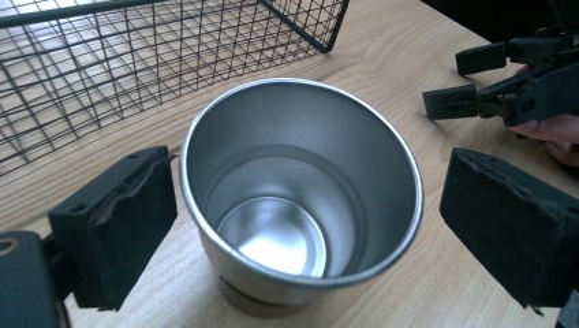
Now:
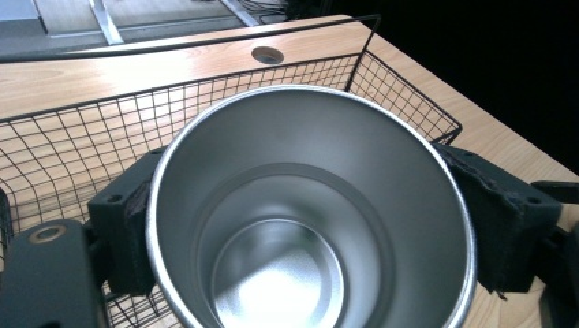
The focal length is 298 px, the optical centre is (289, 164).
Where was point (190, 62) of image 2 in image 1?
out of view
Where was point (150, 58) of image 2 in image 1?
out of view
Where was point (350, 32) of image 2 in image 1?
out of view
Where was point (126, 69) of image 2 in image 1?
out of view
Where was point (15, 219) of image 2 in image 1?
out of view
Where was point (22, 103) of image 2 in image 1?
out of view
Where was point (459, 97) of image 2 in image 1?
out of view
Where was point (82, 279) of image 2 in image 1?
on the gripper
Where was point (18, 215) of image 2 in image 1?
out of view
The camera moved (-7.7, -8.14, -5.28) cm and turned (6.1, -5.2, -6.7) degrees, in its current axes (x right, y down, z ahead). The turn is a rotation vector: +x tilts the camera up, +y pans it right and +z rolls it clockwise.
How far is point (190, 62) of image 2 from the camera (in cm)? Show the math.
Match in image 1: out of view, so can't triangulate
Depth by eye ≈ 40.4 cm
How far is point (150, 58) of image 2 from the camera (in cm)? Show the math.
Match in image 1: out of view, so can't triangulate
Depth by eye ≈ 39.3 cm
